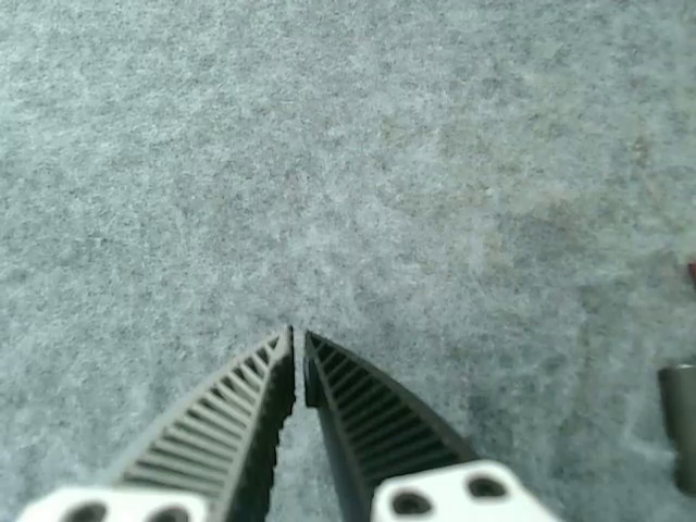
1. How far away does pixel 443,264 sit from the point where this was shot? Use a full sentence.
Relative to the camera, pixel 443,264 sits at a depth of 16.7 centimeters.
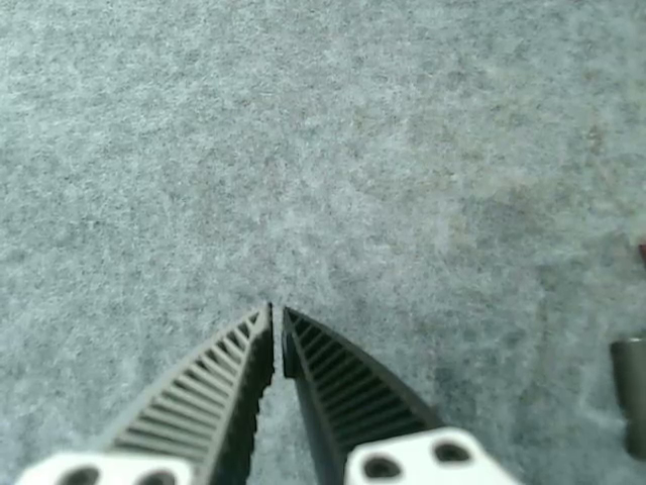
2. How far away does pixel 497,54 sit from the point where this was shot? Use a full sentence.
Relative to the camera, pixel 497,54 sits at a depth of 18.9 centimeters.
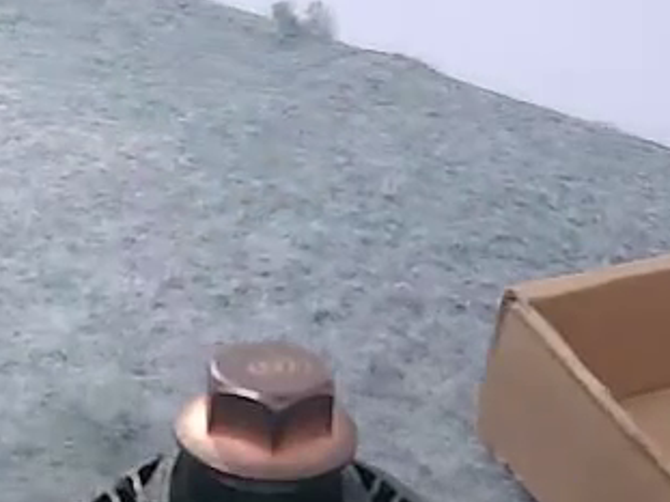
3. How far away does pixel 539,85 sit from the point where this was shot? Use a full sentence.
Relative to the camera, pixel 539,85 sits at a depth of 45.4 centimeters.
